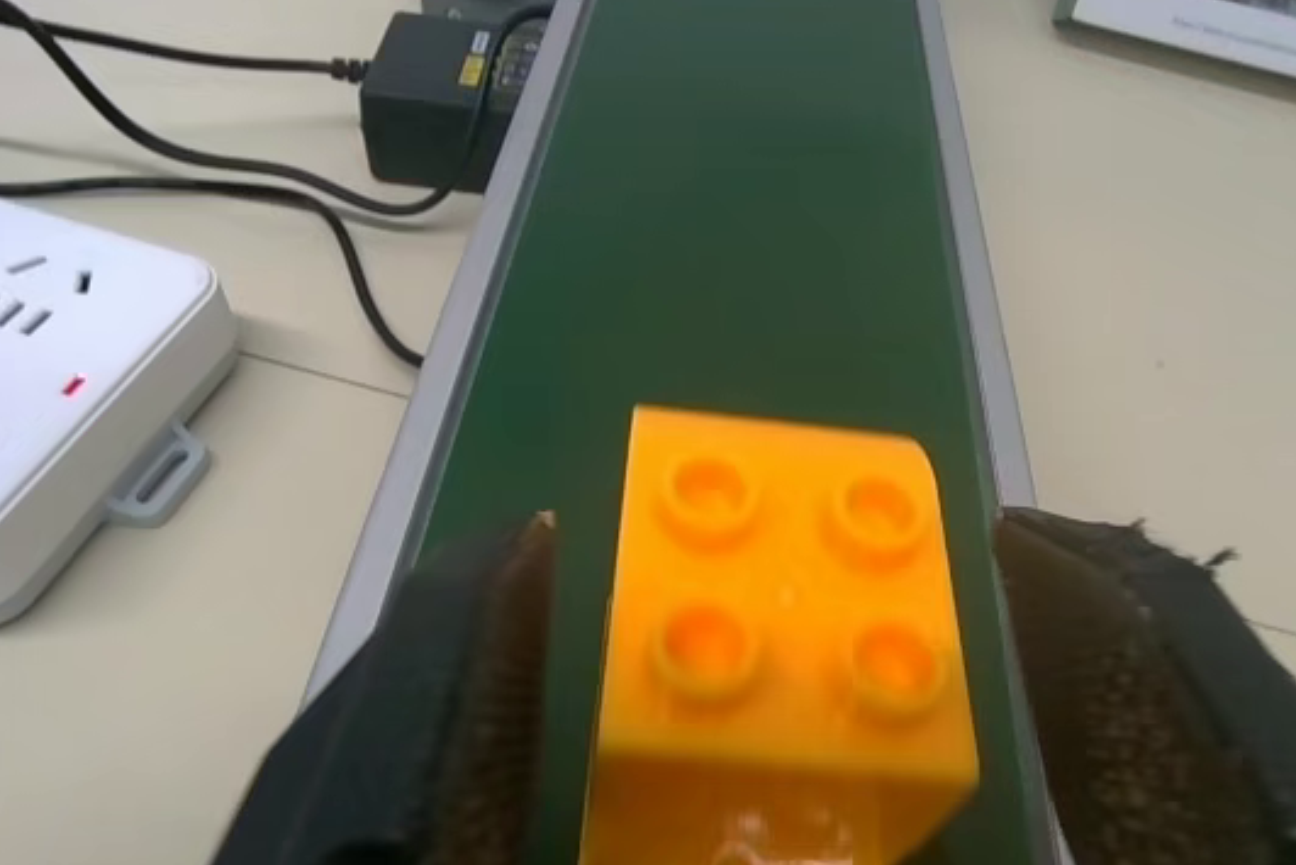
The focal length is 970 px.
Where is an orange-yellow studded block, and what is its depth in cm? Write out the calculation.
Pixel: (783, 646)
Opposite edges: (595, 718), (977, 764)
Apparent span = sqrt((977 - 595)**2 + (764 - 718)**2) = 385 px
Actual span ~ 3.3 cm
Depth = focal length * actual span / apparent span = 970 * 3.3 / 385 = 8.3 cm
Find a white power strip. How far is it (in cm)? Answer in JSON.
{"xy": [15, 427], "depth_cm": 18.2}
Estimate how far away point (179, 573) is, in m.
0.198
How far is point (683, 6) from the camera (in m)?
0.235
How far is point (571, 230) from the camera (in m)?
0.174
